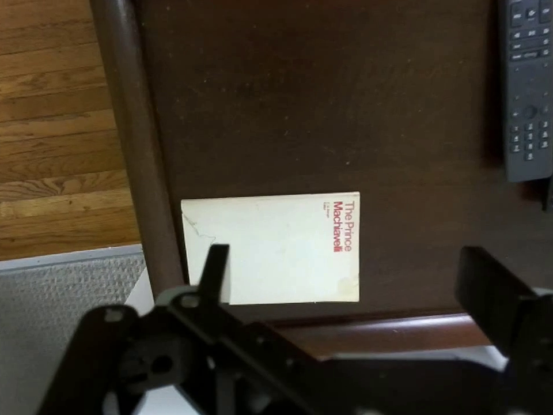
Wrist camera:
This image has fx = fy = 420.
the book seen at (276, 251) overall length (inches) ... 7.5
